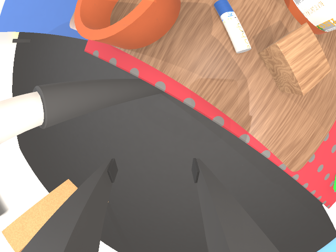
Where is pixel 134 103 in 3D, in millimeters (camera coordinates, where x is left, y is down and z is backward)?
(243, -163, -985)

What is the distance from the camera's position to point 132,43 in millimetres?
107

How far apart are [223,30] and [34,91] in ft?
1.085

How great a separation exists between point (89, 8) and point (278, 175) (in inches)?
51.04

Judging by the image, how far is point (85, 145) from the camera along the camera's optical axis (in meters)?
1.314

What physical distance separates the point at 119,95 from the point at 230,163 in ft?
2.831

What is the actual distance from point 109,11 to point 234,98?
0.556ft

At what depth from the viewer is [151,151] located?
1.063 meters

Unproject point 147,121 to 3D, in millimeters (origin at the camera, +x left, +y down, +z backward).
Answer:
(146, -28, -997)

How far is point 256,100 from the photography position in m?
0.107

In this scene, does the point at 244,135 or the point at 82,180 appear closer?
the point at 244,135

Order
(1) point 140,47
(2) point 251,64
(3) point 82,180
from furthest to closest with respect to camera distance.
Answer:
(3) point 82,180, (1) point 140,47, (2) point 251,64

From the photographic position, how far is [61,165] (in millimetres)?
1704

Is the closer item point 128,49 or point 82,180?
point 128,49

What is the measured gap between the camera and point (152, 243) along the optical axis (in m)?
1.628

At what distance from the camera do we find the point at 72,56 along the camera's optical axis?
104.0cm

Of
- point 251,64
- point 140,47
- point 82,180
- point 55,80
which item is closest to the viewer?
point 251,64

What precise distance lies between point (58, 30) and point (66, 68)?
110.7 centimetres

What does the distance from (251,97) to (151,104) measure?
872 millimetres

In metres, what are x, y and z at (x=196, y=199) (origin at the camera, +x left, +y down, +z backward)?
(-0.255, 0.642, -1.086)

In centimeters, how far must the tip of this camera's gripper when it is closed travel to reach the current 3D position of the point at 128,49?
11.9

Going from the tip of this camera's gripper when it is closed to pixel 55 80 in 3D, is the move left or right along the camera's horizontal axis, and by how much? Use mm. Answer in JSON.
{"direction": "left", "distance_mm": 1327}

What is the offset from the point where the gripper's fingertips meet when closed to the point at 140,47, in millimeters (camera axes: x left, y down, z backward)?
(15, -114, -3)

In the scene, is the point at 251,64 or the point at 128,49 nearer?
the point at 251,64

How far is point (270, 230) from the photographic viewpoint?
973 mm

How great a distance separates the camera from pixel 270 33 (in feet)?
0.273

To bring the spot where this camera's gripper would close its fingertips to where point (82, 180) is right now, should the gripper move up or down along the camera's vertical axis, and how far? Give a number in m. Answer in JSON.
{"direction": "down", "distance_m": 0.737}
